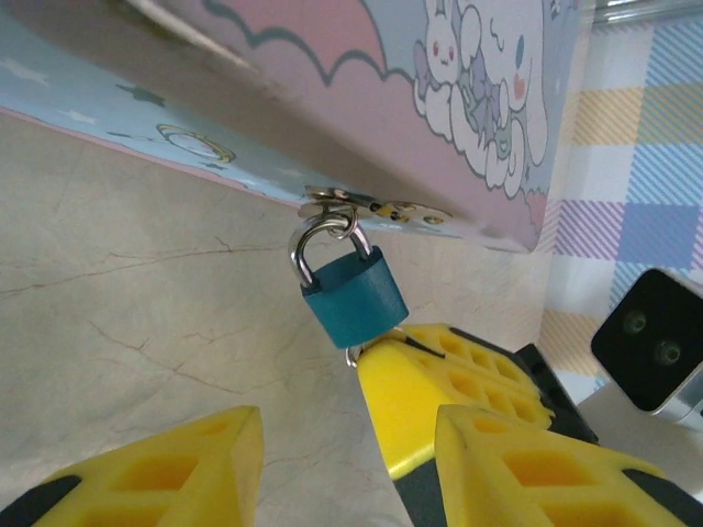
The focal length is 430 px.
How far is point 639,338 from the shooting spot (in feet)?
0.508

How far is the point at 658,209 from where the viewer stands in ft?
2.002

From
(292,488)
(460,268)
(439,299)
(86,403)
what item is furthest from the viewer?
(460,268)

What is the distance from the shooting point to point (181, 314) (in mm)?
126

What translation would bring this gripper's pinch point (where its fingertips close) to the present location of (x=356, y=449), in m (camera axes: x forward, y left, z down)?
(0.130, -0.005, 0.060)

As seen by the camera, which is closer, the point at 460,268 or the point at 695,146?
the point at 460,268

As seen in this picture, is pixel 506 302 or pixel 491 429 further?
pixel 506 302

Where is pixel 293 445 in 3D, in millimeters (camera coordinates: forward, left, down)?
(179, 21, 75)

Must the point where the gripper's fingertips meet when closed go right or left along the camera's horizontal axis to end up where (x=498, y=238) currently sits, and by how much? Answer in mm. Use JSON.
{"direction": "right", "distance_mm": 43}

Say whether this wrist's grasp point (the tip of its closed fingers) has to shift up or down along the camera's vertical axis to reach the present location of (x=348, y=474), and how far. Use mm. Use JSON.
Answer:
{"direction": "down", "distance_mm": 72}

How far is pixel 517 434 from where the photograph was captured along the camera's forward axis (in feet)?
0.244

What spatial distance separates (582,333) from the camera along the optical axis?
645mm

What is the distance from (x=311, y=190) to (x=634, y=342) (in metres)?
0.136

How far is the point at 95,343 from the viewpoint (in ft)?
0.350

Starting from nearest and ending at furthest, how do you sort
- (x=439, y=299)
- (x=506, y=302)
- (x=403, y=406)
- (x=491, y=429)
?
1. (x=491, y=429)
2. (x=403, y=406)
3. (x=439, y=299)
4. (x=506, y=302)

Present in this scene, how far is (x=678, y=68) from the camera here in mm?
615

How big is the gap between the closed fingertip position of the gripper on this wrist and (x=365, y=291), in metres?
0.037

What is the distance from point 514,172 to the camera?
0.390 ft

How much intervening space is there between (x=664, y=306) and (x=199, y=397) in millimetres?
162

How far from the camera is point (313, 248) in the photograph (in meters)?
0.171

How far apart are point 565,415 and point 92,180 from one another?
16.7cm

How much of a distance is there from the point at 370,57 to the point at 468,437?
0.062 metres

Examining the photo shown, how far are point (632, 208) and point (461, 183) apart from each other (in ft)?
2.206

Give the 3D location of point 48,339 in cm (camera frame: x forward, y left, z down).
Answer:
(9.8, 6.8, 1.7)

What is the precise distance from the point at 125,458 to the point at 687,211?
0.739 metres

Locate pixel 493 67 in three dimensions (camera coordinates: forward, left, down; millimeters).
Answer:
(92, -32, -43)

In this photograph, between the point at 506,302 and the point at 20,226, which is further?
the point at 506,302
